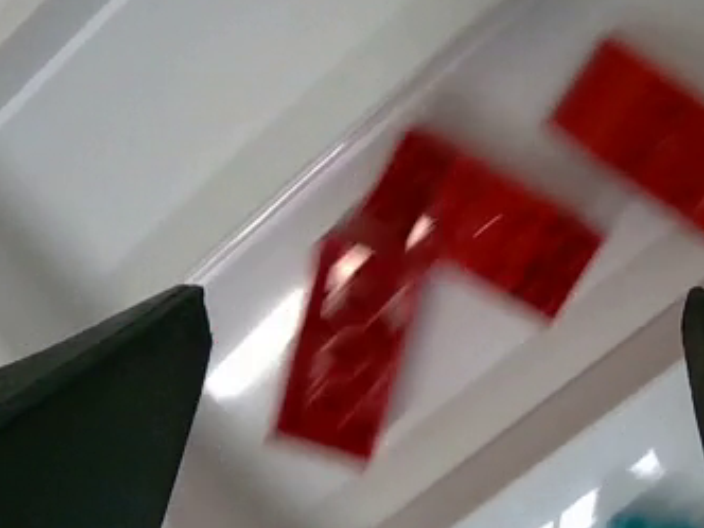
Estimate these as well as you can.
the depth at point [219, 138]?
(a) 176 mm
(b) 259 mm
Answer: b
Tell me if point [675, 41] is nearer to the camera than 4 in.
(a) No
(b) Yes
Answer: a
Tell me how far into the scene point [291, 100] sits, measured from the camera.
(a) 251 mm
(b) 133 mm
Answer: a
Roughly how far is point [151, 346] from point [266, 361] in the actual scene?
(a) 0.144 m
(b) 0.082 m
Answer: a
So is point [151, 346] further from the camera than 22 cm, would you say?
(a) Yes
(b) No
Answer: b
